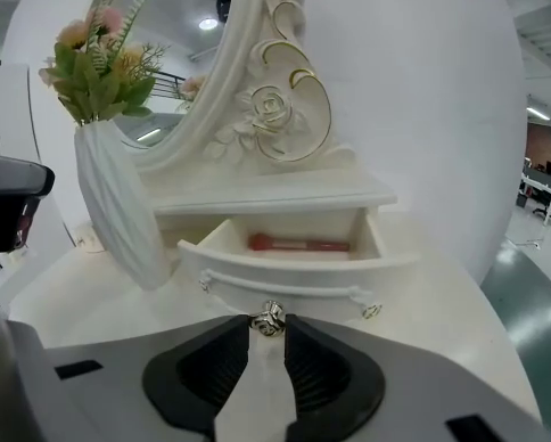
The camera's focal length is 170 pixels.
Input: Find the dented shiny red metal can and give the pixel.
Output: I can't see the dented shiny red metal can here.
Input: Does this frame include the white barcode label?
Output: Nope
Input: Estimate the camera's range to pixel (332, 178). (Unit: m)
Output: 0.210 metres
Input: In the actual world, pixel (172, 199) is how far from pixel (401, 325) (m)?
Output: 0.315 metres
